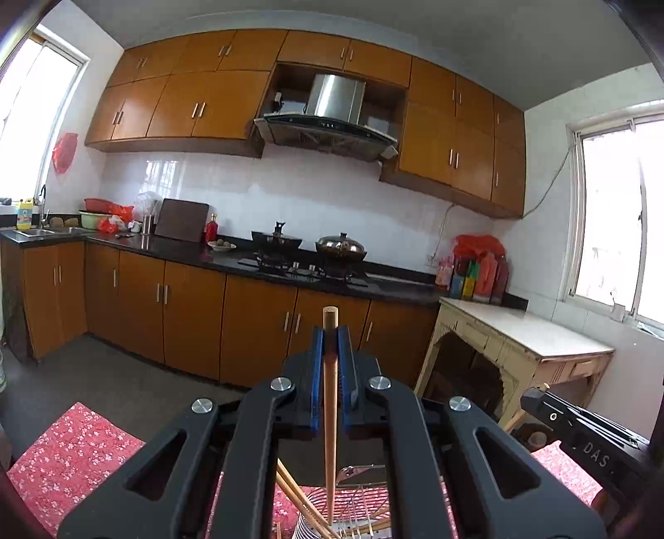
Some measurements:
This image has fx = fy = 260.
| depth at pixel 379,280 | 1.6 meters |
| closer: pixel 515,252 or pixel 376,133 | Pixel 376,133 |
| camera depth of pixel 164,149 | 1.5 meters |
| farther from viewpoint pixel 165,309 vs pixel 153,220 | Pixel 153,220 |
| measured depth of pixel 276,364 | 1.3 meters |
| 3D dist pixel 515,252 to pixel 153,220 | 2.8 meters |
